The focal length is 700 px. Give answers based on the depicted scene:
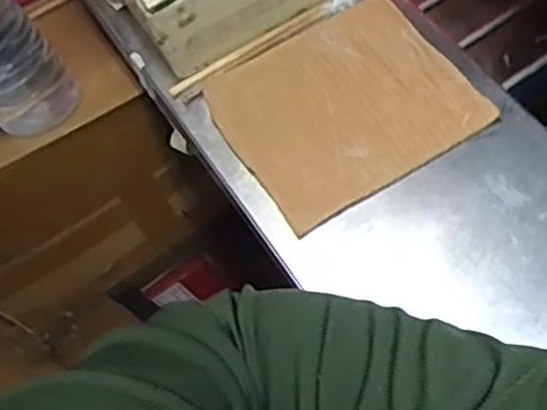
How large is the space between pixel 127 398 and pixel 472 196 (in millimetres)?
343

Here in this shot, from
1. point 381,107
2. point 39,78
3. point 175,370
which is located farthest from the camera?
point 39,78

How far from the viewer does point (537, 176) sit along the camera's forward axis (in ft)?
1.73

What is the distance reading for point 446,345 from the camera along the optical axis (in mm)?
296

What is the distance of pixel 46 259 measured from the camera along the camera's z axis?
0.90m

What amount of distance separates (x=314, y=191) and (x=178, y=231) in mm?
453

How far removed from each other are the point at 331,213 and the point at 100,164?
35.9cm

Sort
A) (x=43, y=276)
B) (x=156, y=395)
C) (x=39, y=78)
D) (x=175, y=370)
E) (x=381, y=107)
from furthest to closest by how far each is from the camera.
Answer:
(x=43, y=276), (x=39, y=78), (x=381, y=107), (x=175, y=370), (x=156, y=395)

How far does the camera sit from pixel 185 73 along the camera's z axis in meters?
0.64

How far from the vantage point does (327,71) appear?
1.987ft

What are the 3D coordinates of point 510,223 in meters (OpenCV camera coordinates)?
(0.179, 0.014, 0.509)

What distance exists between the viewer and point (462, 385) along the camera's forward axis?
278 millimetres

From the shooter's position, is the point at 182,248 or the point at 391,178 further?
the point at 182,248

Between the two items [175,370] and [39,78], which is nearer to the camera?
[175,370]

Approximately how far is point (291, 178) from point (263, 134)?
2.21 inches

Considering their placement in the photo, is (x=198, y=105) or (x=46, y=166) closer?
(x=198, y=105)

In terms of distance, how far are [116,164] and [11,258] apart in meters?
0.17

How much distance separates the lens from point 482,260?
499mm

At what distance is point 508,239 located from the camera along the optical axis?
1.645 feet

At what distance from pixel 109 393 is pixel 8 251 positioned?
2.064 feet

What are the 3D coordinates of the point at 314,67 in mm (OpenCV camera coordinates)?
(36, -119, 613)

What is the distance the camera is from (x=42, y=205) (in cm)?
82.4

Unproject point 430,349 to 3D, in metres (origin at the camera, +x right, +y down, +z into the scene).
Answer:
(0.068, 0.063, 0.296)
